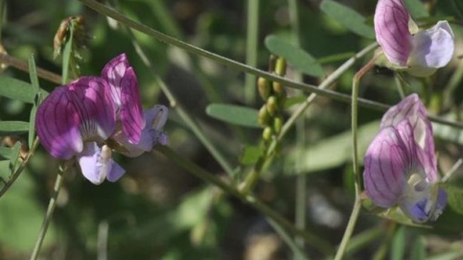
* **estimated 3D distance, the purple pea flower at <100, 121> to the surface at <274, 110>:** 4.1 centimeters
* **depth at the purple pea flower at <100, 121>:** 28.3 centimeters
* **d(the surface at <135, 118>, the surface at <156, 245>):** 13.4 centimeters
